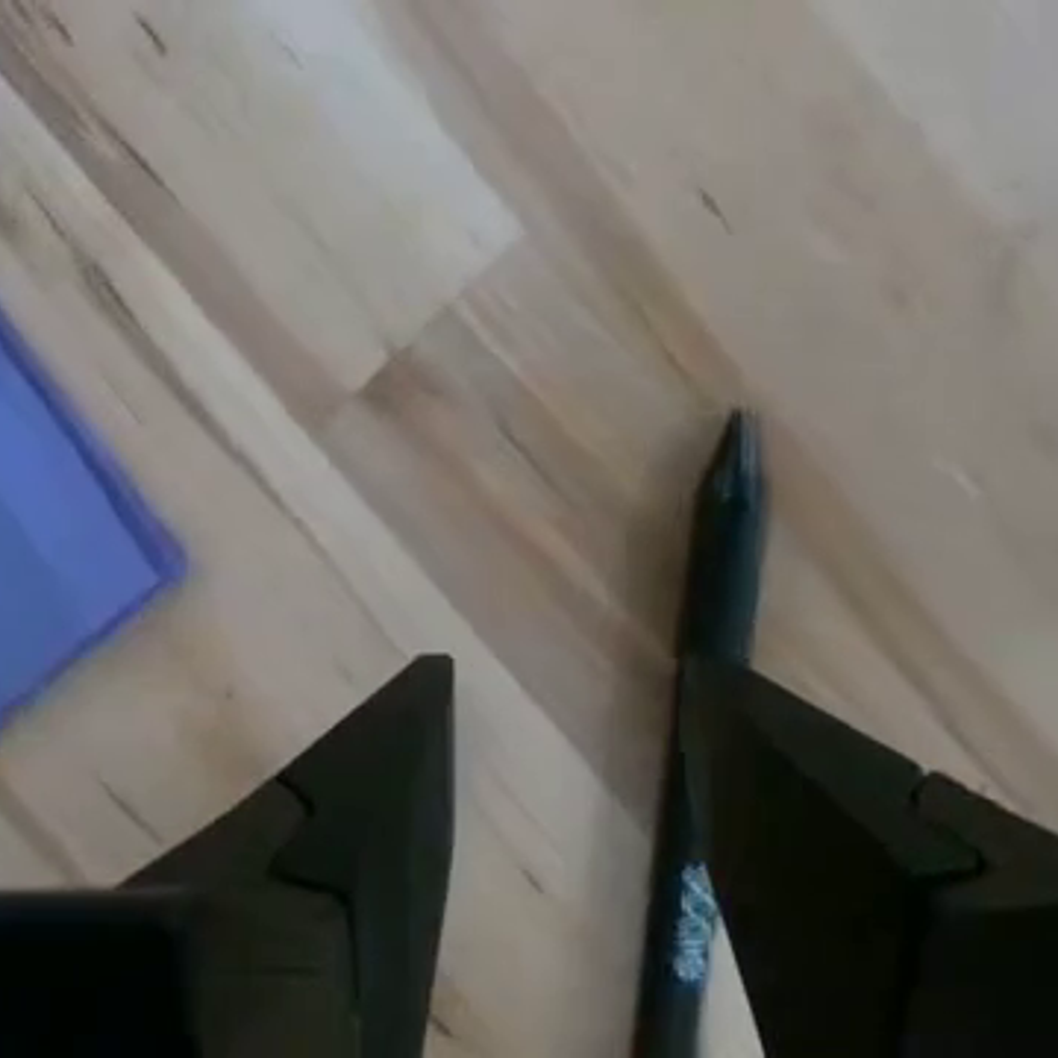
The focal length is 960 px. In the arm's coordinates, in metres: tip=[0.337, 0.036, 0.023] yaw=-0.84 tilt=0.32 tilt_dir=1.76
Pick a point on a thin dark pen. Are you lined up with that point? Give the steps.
Thin dark pen: pixel (721, 580)
Spot straight below the gripper: (616, 623)
Offset right in the picture: about 0.014 m
Offset up in the picture: about 0.009 m
Picture right, in the arm's axes = (cos(yaw), sin(yaw)) = (cos(-0.84), sin(-0.84)) = (0.667, -0.745)
Picture up, in the arm's axes = (-sin(yaw), cos(yaw)) = (0.745, 0.667)
Move = offset right * picture right + offset up * picture up = 0.014 * (0.667, -0.745) + 0.009 * (0.745, 0.667) = (0.016, -0.004) m
Target = tip + move = (0.337, 0.036) + (0.016, -0.004) = (0.353, 0.032) m
Distance to move = sqrt(0.016^2 + (-0.004)^2) = 0.016 m
Lined up (within 0.02 m)? 0.016 < 0.02, so yes
